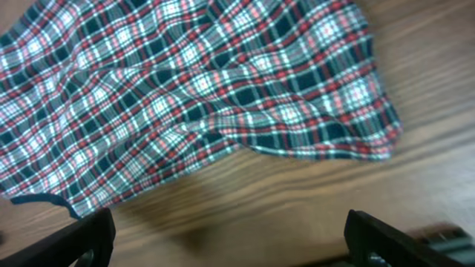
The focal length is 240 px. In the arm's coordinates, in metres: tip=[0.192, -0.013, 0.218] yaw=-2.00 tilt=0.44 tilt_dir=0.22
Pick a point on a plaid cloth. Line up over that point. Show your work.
Plaid cloth: at (151, 84)
Going straight down, the gripper lands at: (282, 147)
Offset right in the image ≈ -0.180 m
Offset up in the image ≈ 0.080 m
Image right, in the arm's axes = (cos(yaw), sin(yaw)) = (cos(-2.00), sin(-2.00)) = (-0.416, -0.909)
Image up, in the arm's axes = (-sin(yaw), cos(yaw)) = (0.909, -0.416)
Move = offset right × image right + offset up × image up = -0.180 × (-0.416, -0.909) + 0.080 × (0.909, -0.416) = (0.148, 0.130) m
New position = tip + move = (0.192, -0.013) + (0.148, 0.130) = (0.340, 0.117) m
Distance to move = √(0.148² + 0.130²) = 0.197 m
Lined up to begin with (within 0.02 m)? 0.197 ≥ 0.02, so no
